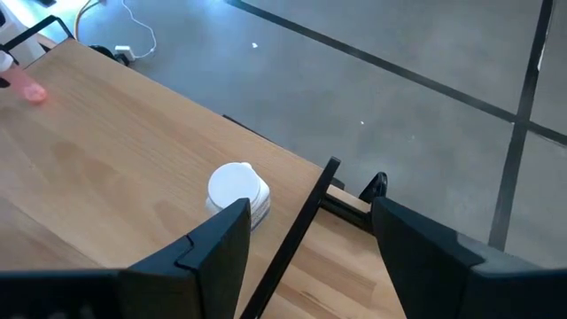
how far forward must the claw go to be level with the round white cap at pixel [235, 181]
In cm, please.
about 10.6 cm
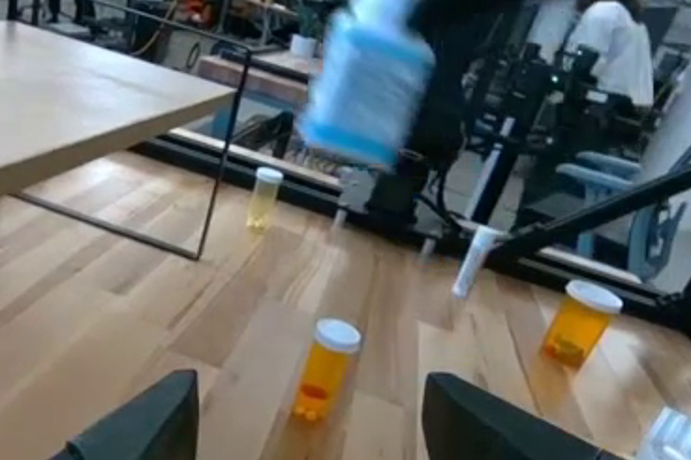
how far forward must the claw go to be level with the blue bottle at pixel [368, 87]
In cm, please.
about 23.4 cm
